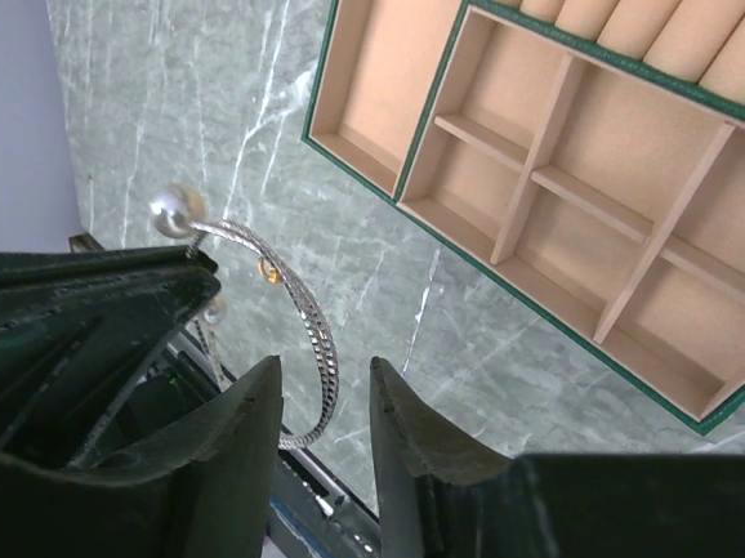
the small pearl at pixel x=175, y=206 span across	1.5 centimetres
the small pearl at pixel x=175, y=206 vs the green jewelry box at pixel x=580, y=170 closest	The small pearl
